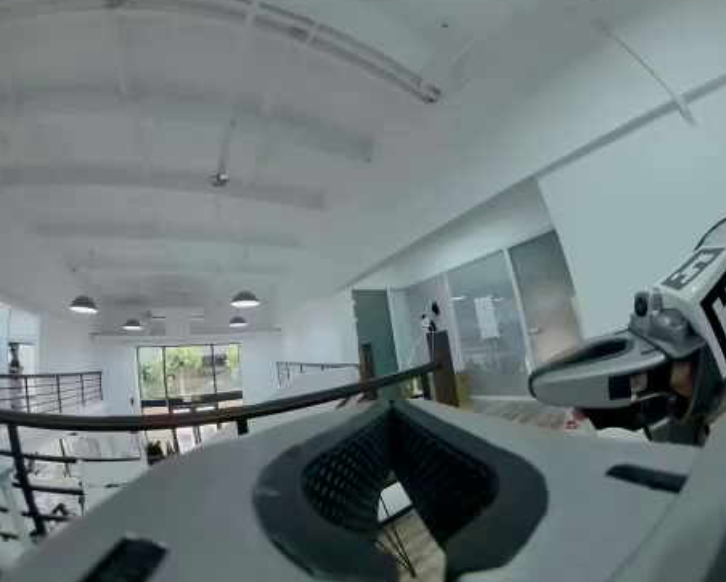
[request] What's the as-the-crow-flies distance from the point at x=609, y=291 to the point at x=495, y=309? In metres, please.
[reply] 2.83 meters
[request] What's the as-the-crow-flies distance from the point at x=487, y=233 to the point at x=323, y=291? In metres, please.
[reply] 3.08 meters
[request] What's the as-the-crow-flies distance from the point at x=559, y=394 to the point at x=309, y=110? In metres, please.
[reply] 3.13 meters
[request] Along the viewing direction, how far away is the point at x=487, y=233? In metres, please.
[reply] 3.79 meters
[request] How far into the scene is the point at x=323, y=291, counting from the camera? In metres, please.
[reply] 4.40 meters
[request] Camera distance of the point at x=559, y=394? In metres, please.
[reply] 0.14 meters
